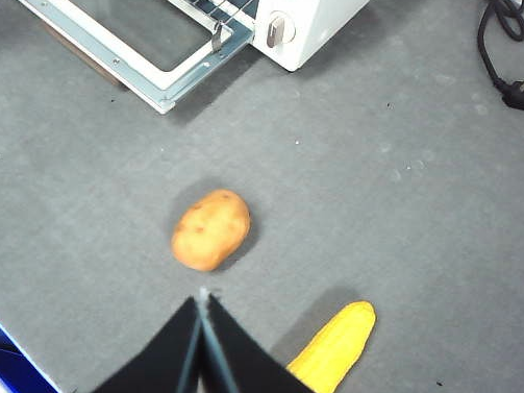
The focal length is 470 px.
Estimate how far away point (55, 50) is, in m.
0.587
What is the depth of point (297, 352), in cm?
45.8
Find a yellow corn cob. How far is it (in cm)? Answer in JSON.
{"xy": [330, 354], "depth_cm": 41.8}
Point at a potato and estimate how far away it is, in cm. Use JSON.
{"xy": [214, 226], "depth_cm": 44.9}
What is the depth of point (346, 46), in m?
0.623
